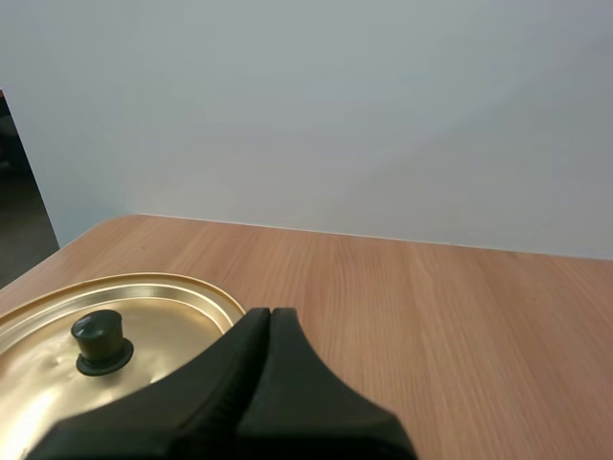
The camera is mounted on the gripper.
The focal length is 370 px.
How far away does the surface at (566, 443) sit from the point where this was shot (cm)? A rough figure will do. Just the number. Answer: 25
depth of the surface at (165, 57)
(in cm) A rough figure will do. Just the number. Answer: 42
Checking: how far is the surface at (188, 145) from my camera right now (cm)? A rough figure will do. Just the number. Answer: 47
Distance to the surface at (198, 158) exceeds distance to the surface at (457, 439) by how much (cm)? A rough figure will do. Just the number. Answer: 23
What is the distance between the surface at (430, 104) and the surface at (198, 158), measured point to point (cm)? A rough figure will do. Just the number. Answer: 29
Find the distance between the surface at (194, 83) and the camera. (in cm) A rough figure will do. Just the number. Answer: 43
